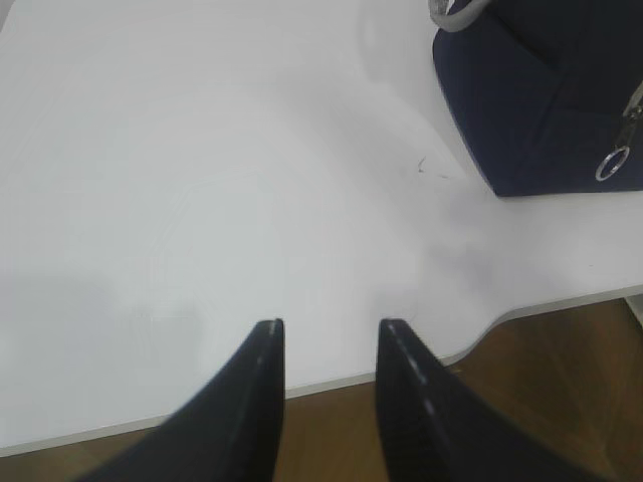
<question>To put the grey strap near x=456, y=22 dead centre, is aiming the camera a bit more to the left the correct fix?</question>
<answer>no</answer>
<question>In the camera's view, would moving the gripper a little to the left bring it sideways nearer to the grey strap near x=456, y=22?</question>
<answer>no</answer>
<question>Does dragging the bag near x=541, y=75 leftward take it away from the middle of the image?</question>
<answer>no</answer>
